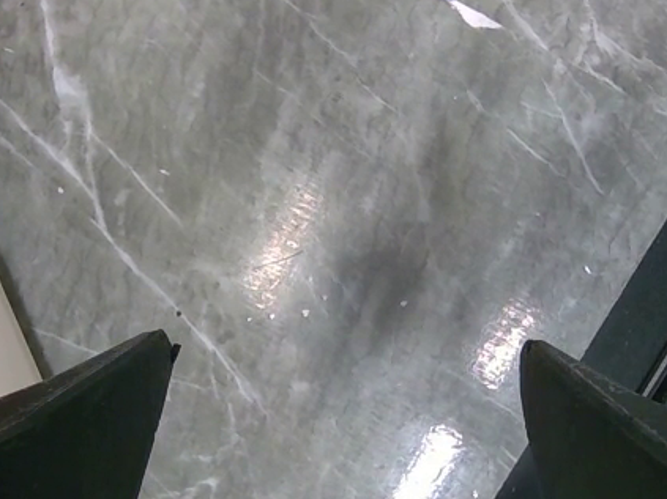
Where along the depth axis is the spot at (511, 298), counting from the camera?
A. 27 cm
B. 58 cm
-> A
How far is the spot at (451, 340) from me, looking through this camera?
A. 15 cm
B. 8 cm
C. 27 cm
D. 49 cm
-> C
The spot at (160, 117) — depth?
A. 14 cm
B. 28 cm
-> B
